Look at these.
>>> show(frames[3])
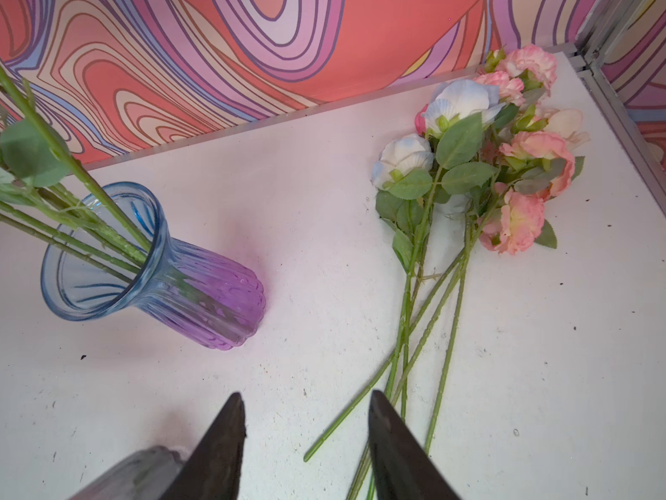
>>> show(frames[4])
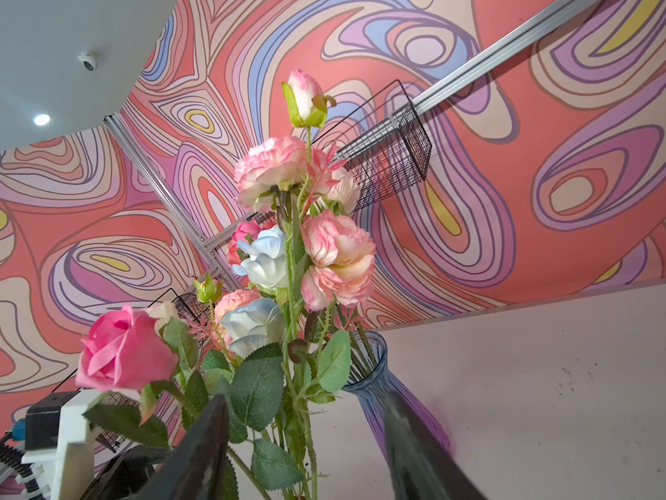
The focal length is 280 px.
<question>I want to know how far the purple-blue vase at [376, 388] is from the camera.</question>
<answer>The purple-blue vase at [376, 388] sits about 40.3 cm away.</answer>
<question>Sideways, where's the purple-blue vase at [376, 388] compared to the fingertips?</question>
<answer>Looks like 11.2 cm right.</answer>
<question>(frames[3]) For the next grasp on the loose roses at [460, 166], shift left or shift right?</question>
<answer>Right, that's it.</answer>
